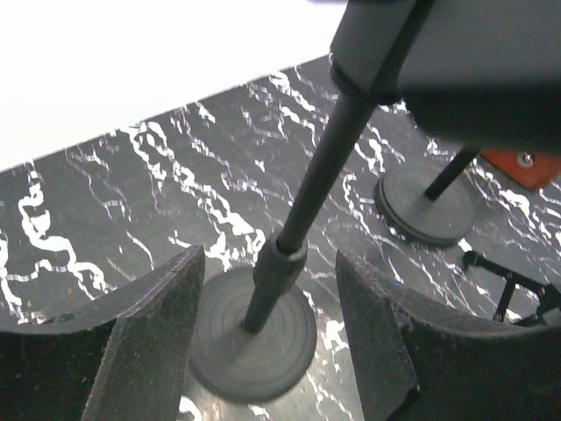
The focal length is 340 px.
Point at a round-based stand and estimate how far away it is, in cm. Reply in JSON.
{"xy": [441, 221], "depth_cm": 37.1}
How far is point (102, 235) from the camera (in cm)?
31.4
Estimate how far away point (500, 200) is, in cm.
43.1
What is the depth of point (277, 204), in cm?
36.8
